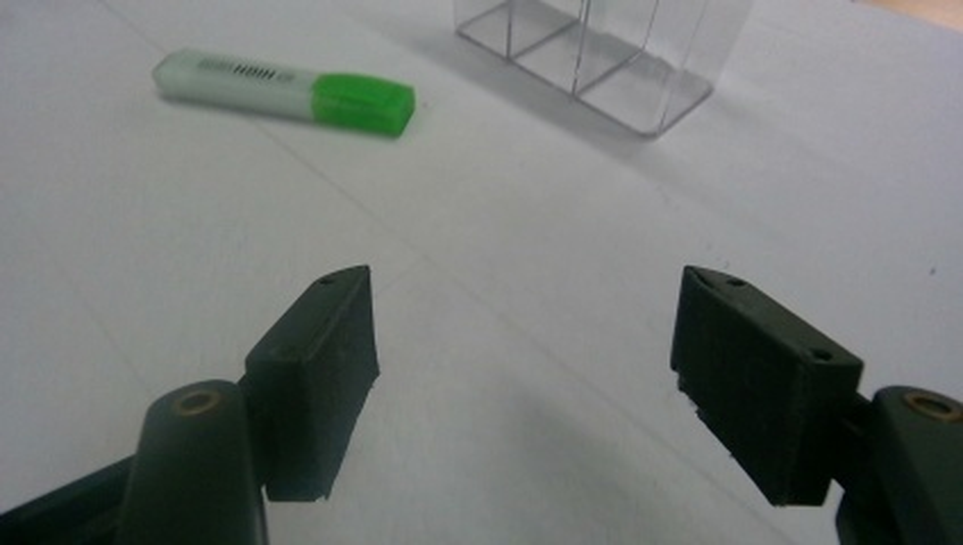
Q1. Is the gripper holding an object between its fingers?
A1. No, nothing is held.

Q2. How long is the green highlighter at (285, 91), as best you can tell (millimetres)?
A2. approximately 119 millimetres

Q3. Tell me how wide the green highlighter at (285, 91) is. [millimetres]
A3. approximately 22 millimetres

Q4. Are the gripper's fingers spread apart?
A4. Yes, they are apart.

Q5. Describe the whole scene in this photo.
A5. Two dark gripper fingers reach in from the bottom corners over a white surface with faint creases. A marker with a green cap and a pale body lies at the upper left. A clear plastic container with dividers stands at the top, partly cut off by the edge of the photo.

